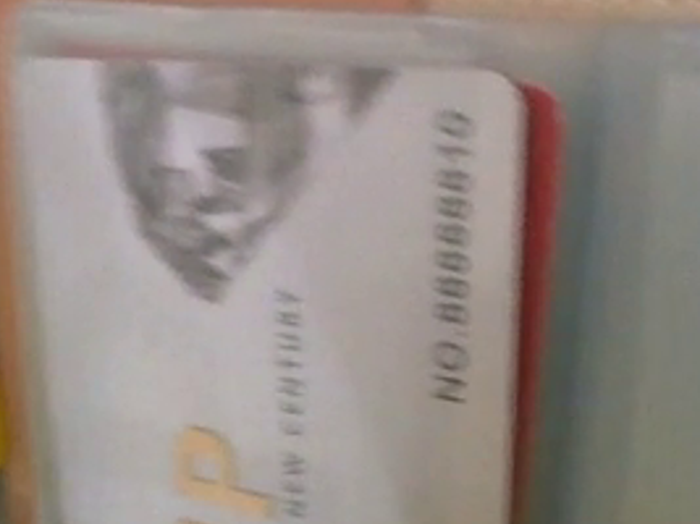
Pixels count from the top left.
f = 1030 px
Q: What's the z-distance of the spot at pixel [150, 166] from the camera? I need it in centimetres. Say it as you would aloud.
A: Ten centimetres
Q: I want to know how far the pale silver credit card at [289, 386] is from the camera. I need it in centimetres. Say it as you would aloud.
A: Ten centimetres
Q: Estimate how far from the lens the spot at pixel [245, 517] is. I need it in centimetres. Say it as you would aloud.
A: Eleven centimetres
Q: Say the depth of the spot at pixel [247, 48]. I need it in centimetres. Say it as you would aloud.
A: Ten centimetres
